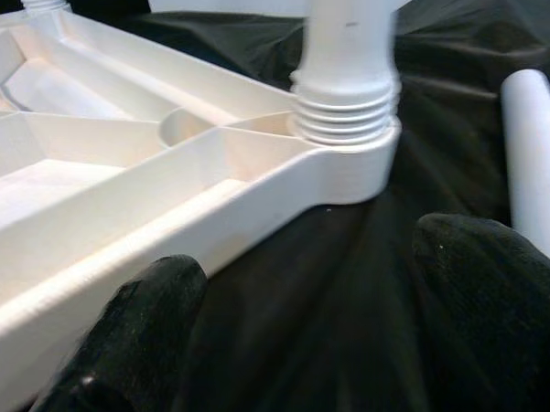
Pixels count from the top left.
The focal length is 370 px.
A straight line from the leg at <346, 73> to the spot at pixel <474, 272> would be 9.5 cm long.
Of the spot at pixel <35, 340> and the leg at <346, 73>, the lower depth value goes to the spot at pixel <35, 340>.
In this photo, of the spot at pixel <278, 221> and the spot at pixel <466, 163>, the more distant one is the spot at pixel <466, 163>.
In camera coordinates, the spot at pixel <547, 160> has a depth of 17.4 cm.
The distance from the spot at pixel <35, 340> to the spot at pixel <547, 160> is 21.4 cm.
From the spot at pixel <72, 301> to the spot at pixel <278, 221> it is 8.4 cm.
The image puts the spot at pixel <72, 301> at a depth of 10.2 cm.
